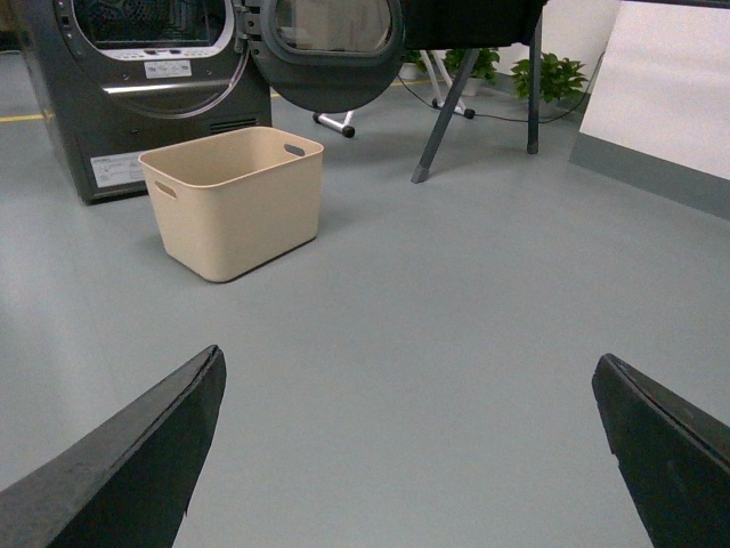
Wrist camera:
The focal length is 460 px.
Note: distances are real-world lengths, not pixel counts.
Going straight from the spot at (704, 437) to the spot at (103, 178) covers 144 cm.
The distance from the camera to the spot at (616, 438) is 9 cm.
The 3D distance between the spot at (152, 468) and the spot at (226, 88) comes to 142 cm.
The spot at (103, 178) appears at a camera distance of 124 cm.
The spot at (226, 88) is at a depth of 131 cm.
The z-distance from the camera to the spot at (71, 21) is 107 cm.
